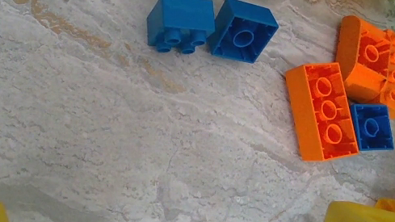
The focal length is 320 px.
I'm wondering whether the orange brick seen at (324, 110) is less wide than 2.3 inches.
Yes.
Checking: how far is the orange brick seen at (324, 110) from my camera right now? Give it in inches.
Roughly 8.4 inches.
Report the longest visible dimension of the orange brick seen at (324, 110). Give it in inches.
Roughly 2.5 inches.
